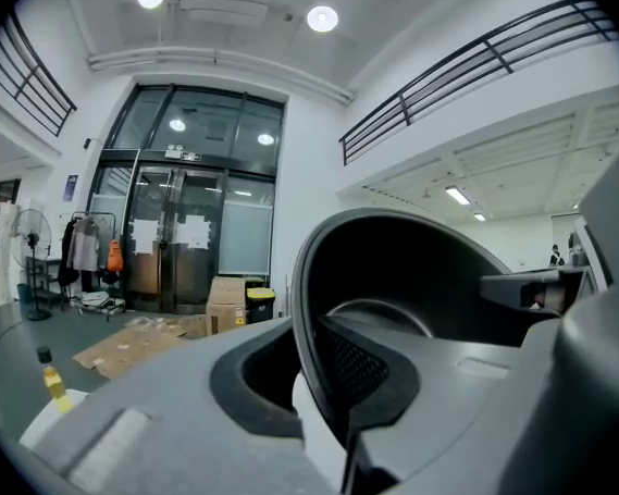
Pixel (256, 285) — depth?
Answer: 110.8 in
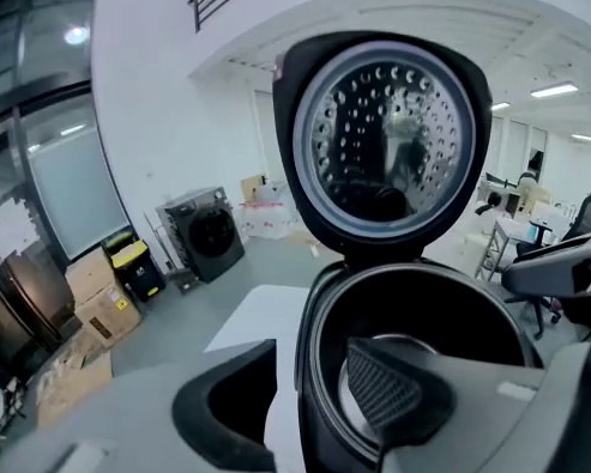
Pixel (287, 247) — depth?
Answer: 88.2 in
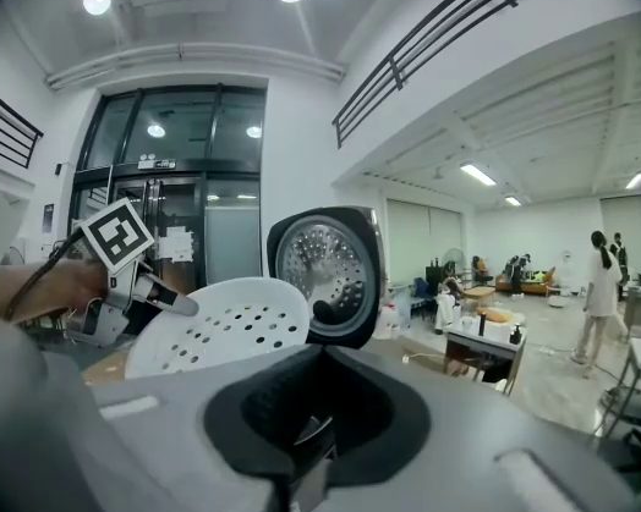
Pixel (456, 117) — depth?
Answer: 56.5 in
